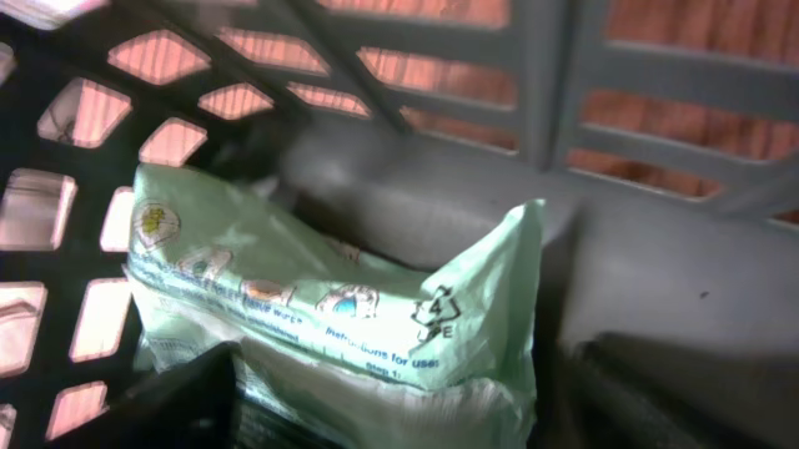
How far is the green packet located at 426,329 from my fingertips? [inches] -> roughly 1.2 in
